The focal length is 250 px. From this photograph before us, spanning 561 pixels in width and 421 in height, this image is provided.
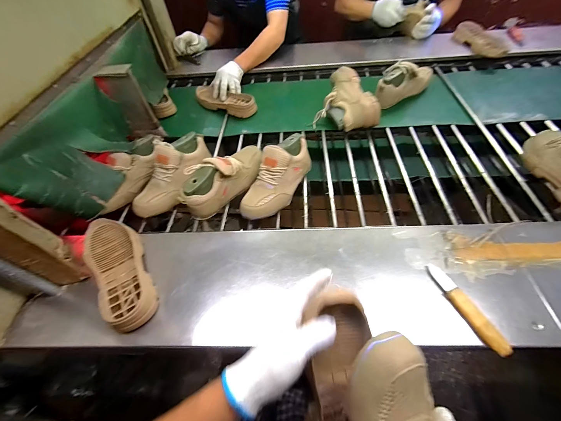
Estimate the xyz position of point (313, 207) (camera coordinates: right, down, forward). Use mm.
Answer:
(137, -15, 1019)

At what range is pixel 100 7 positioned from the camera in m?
0.765

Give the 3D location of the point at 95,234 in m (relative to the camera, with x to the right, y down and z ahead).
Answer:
(-0.414, 0.053, 0.549)

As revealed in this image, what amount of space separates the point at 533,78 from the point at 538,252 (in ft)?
2.841

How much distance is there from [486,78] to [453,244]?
33.05 inches

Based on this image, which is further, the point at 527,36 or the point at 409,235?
the point at 527,36

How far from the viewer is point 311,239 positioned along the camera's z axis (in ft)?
1.773

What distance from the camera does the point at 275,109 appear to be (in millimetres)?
919

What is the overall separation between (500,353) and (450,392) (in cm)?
76.3

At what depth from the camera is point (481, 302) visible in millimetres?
441

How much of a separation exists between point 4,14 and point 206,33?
833 millimetres

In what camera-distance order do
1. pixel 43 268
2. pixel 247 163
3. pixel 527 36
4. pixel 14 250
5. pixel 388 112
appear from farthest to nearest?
pixel 527 36, pixel 388 112, pixel 247 163, pixel 43 268, pixel 14 250

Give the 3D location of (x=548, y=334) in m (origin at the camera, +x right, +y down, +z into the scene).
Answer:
(0.437, 0.203, 0.402)

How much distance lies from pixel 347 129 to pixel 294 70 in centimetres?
49.4

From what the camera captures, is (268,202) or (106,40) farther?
(106,40)

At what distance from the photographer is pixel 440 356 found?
972 mm

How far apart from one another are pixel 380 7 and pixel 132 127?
1.136 metres

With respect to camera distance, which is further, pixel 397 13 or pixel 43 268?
pixel 397 13

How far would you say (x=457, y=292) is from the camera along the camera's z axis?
0.436 metres

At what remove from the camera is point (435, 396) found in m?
0.949

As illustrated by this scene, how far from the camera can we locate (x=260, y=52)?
0.996 metres

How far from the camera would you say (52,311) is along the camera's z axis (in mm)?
483

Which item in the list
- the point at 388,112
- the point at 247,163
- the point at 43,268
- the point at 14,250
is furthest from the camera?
the point at 388,112
